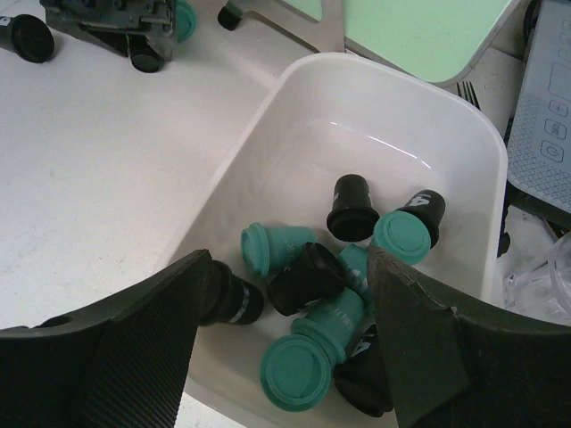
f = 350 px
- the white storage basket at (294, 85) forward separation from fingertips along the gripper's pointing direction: 15.1 cm
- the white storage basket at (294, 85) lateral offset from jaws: right: 1.0 cm
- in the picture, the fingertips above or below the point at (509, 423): above
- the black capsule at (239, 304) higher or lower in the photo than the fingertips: lower
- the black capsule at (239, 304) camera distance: 19.2 cm
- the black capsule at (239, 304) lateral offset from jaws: left: 2.1 cm
